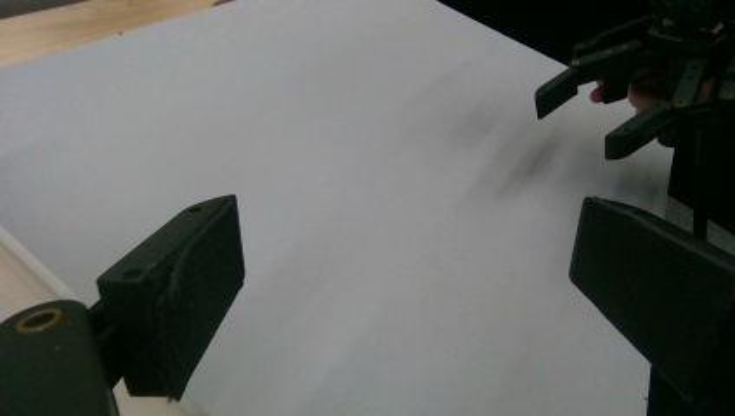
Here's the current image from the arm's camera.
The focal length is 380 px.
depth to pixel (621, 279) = 8 cm
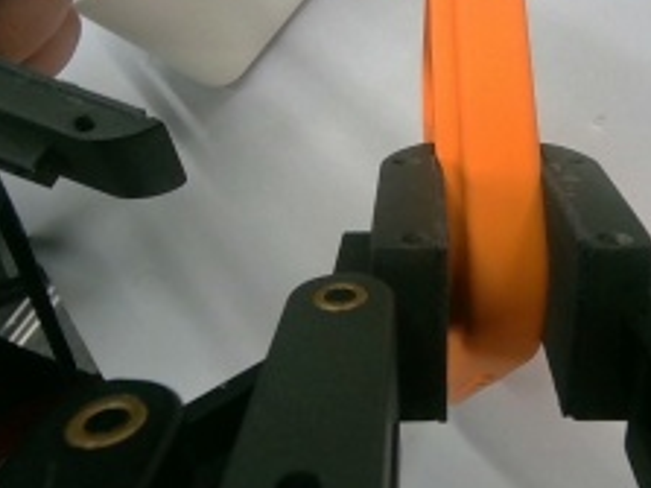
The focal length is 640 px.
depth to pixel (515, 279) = 8 cm
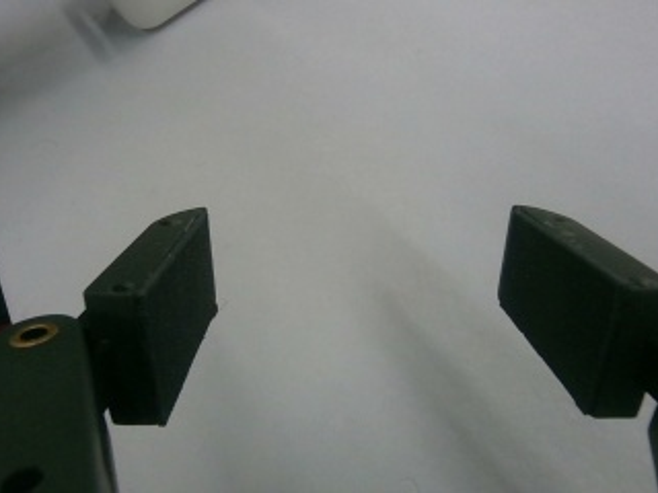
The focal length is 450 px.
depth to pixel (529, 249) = 10 cm
